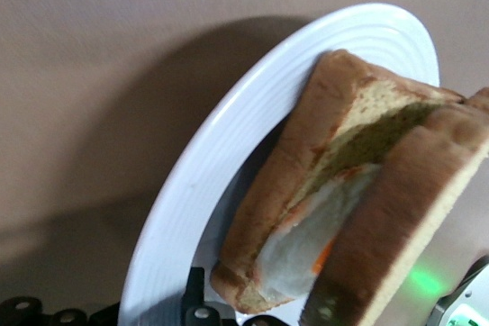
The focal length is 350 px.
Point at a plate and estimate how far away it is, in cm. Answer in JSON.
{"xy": [203, 188], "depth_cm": 12.2}
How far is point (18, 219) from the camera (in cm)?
13.2
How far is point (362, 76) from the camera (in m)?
0.120
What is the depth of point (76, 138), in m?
0.129
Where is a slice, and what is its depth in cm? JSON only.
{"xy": [356, 107], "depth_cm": 12.3}
